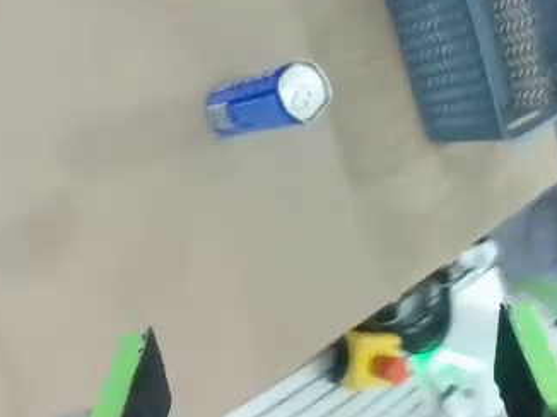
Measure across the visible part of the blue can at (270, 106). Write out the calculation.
Physical size: about 4.8 cm
Edges: (259, 73), (277, 126)
Size in the image = sqrt((277 - 259)^2 + (126 - 73)^2) = 56 px
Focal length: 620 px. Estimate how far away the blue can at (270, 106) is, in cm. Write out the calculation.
Distance from the camera = focal length * physical size / size in the image = 620 * 4.8 / 56 = 53.1 cm
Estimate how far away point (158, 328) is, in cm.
55.0
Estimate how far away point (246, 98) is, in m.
0.529
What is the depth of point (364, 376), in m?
0.805
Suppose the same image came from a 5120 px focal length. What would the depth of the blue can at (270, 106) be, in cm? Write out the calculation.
Distance from the camera = focal length * physical size / size in the image = 5120 * 4.8 / 56 = 438.9 cm
